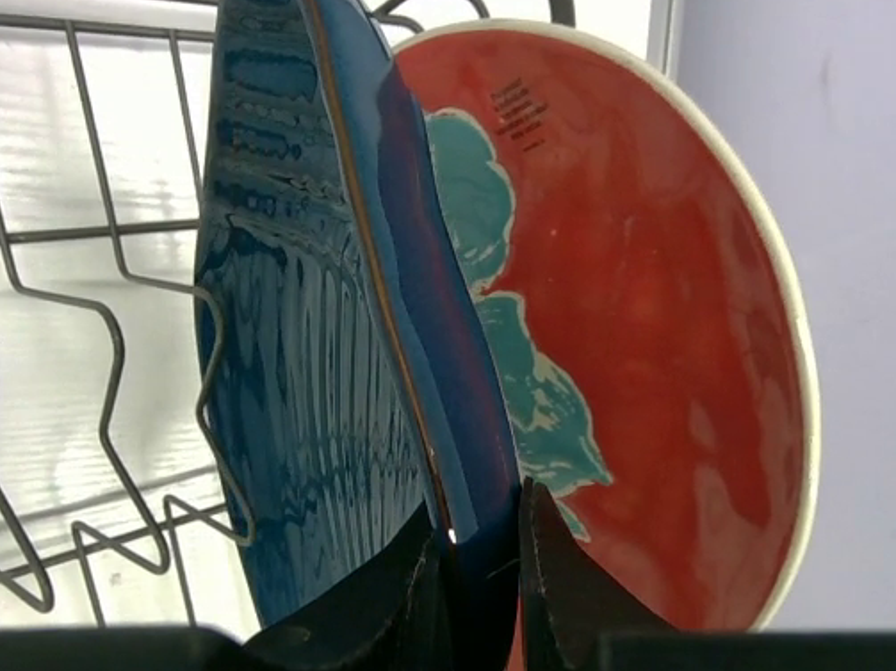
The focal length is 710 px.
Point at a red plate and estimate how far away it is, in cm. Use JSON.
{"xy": [645, 262], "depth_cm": 18.6}
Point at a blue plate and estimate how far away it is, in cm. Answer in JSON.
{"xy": [357, 408], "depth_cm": 15.9}
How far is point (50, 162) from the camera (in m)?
0.233
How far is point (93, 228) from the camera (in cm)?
24.4
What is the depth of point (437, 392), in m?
0.107
